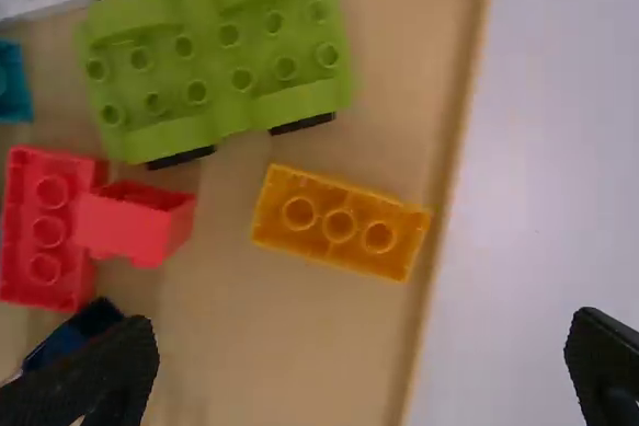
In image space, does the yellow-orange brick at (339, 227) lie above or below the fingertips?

Above.

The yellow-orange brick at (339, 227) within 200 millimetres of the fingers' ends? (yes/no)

Yes.

